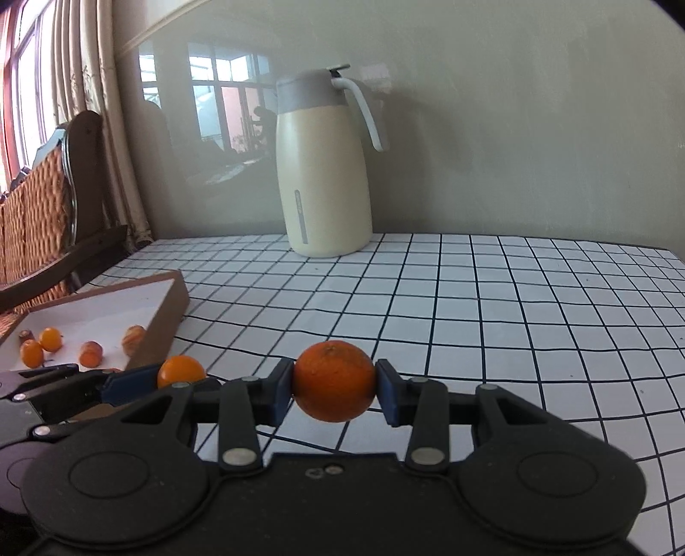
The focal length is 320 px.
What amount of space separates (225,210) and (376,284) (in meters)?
0.425

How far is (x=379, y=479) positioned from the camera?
52 millimetres

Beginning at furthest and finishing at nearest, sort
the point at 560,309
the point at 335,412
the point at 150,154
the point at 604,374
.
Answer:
the point at 150,154 → the point at 560,309 → the point at 604,374 → the point at 335,412

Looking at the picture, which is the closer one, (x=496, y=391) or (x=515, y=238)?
(x=496, y=391)

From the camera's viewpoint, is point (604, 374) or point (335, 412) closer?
point (335, 412)

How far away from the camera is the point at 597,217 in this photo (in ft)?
1.306

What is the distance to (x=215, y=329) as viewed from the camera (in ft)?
1.080

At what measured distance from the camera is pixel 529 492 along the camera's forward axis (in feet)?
0.136

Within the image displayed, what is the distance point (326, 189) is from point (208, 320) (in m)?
0.225

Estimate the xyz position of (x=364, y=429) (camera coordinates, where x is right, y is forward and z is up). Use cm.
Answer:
(1.9, 20.0, -9.3)

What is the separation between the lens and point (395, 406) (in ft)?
0.306

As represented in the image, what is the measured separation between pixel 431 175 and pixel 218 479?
51.6cm

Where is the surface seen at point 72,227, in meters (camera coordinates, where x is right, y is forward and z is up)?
(-0.636, 0.571, 0.155)

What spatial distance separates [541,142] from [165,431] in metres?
0.556

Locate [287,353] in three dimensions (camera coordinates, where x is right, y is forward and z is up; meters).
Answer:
(-0.043, 0.283, -0.056)

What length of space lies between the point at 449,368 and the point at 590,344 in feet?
0.469

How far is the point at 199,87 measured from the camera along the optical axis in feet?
1.722

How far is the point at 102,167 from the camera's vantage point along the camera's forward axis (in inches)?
24.24

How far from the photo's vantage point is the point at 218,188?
0.625 meters

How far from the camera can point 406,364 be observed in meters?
0.251

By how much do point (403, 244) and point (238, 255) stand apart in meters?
0.272

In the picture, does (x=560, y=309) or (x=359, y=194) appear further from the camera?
(x=359, y=194)

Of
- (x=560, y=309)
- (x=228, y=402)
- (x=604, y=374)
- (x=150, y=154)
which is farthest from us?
(x=150, y=154)
